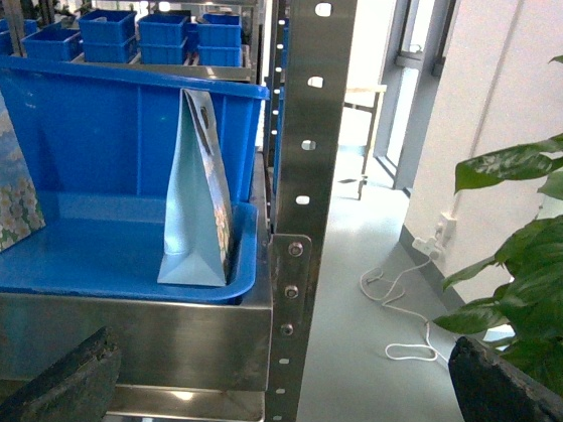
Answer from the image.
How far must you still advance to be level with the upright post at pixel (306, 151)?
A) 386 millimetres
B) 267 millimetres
B

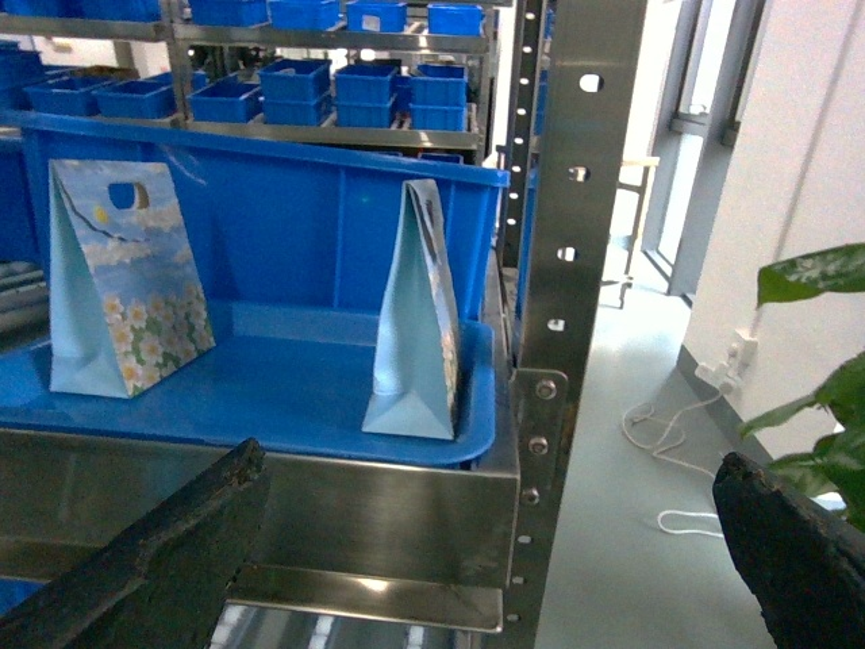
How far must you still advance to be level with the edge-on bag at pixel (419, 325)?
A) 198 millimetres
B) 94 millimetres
A

